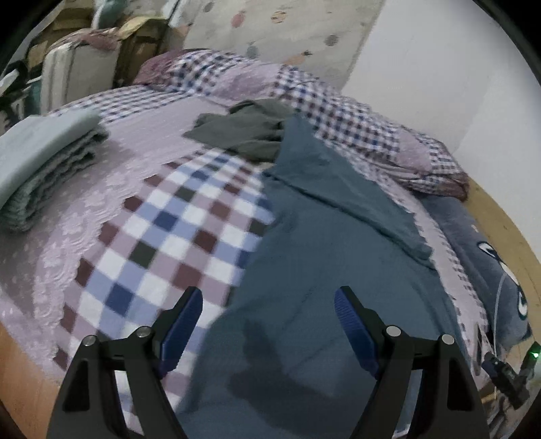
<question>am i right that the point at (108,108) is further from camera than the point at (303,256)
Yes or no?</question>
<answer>yes</answer>
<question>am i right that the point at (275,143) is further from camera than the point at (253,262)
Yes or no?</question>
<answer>yes</answer>
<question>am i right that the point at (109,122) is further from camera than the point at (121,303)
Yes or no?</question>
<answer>yes</answer>
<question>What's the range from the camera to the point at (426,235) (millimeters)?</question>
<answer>585</answer>
